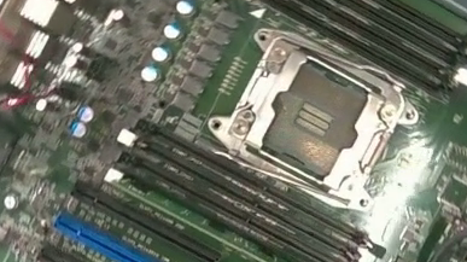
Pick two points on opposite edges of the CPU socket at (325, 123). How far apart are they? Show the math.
Physical span ≈ 8.5 cm
Endpoints: (247, 85), (382, 152)
Span in the image = √((382 - 247)² + (152 - 85)²) = 151 px
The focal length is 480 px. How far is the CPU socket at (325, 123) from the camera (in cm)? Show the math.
Distance from the camera = focal length × physical span / span in the image = 480 × 8.5 / 151 = 27.0 cm
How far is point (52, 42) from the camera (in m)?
0.262
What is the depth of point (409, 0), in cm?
27.2
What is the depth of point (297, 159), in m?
0.271
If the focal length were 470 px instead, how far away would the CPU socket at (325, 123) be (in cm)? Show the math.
Distance from the camera = focal length × physical span / span in the image = 470 × 8.5 / 151 = 26.5 cm
